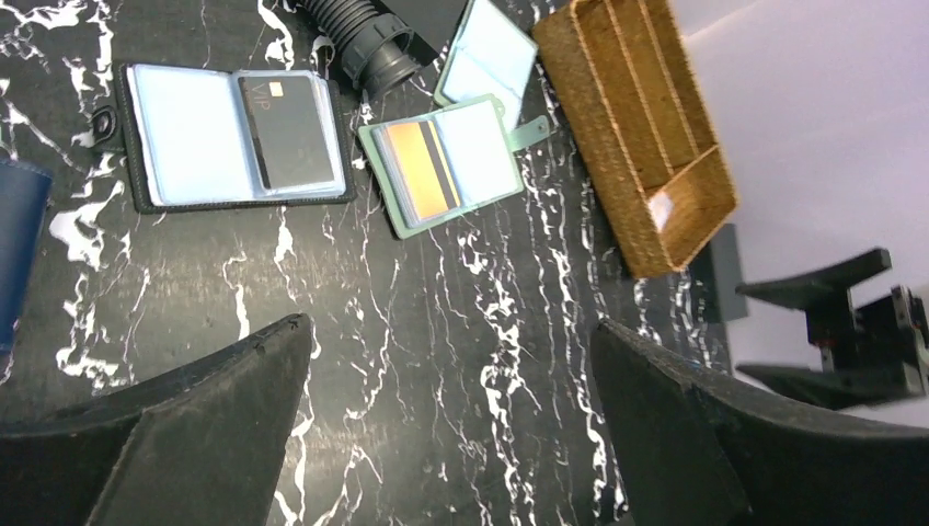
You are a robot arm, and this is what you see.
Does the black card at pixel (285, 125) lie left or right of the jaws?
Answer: Left.
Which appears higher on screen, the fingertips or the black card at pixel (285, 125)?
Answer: The black card at pixel (285, 125).
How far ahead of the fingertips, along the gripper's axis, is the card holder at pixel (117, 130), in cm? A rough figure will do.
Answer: About 18 centimeters.
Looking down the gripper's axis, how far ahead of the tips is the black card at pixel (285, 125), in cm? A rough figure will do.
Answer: About 23 centimeters.
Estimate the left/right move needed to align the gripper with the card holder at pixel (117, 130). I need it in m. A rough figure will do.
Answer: 0.22 meters left.
